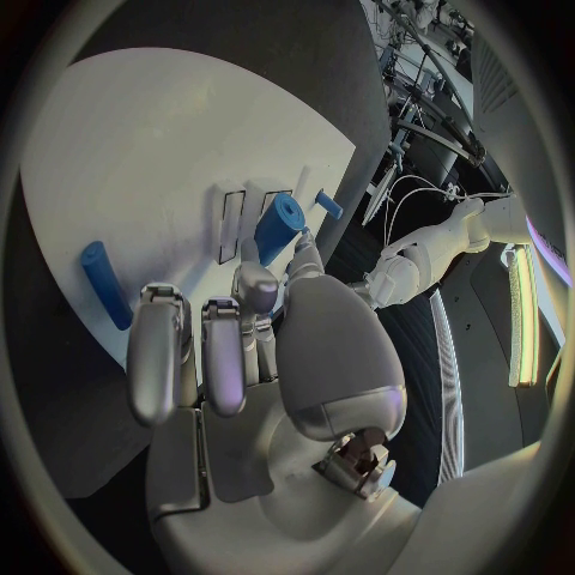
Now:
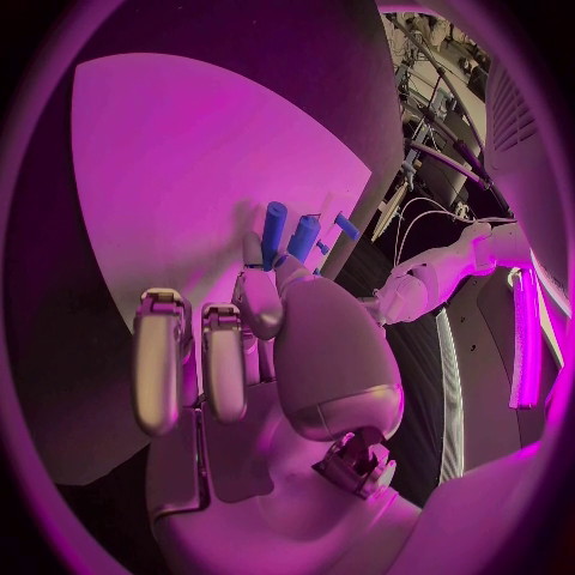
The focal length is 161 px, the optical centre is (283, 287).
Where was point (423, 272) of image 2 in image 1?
[414, 252]
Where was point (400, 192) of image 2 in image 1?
[389, 174]
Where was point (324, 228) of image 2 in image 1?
[303, 206]
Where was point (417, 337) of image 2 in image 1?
[411, 318]
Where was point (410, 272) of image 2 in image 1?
[400, 253]
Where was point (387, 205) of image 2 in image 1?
[376, 188]
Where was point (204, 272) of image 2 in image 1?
[165, 262]
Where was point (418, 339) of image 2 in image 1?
[412, 321]
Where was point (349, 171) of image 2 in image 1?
[328, 145]
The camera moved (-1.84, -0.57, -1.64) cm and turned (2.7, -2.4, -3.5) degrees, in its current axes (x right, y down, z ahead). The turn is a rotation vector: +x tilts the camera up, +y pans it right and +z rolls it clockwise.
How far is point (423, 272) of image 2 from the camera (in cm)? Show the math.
Same point in image 1: (414, 252)
Lens distortion: too large to triangulate
Depth ≈ 30.0 cm
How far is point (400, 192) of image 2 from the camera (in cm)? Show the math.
Same point in image 1: (389, 174)
Lens distortion: too large to triangulate
Depth ≈ 116.2 cm
